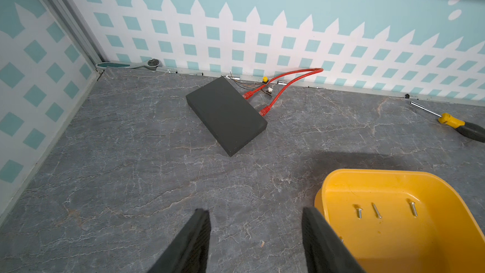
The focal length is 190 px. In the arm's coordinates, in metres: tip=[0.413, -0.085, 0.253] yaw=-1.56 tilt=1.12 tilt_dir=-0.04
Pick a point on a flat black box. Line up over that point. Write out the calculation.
Flat black box: pixel (226, 114)
Spot straight below the gripper: (235, 250)
Offset right in the picture ≈ -0.033 m
Offset up in the picture ≈ 0.215 m
Picture right, in the arm's axes = (cos(yaw), sin(yaw)) = (cos(-1.56), sin(-1.56)) = (0.011, -1.000)
Picture up, in the arm's axes = (-sin(yaw), cos(yaw)) = (1.000, 0.011)
Move = offset right · picture right + offset up · picture up = -0.033 · (0.011, -1.000) + 0.215 · (1.000, 0.011) = (0.215, 0.035) m
Goal = tip + move = (0.413, -0.085) + (0.215, 0.035) = (0.628, -0.050) m
Length of the move = √(0.215² + 0.035²) = 0.218 m
Already lined up (within 0.02 m)? 0.218 ≥ 0.02, so no
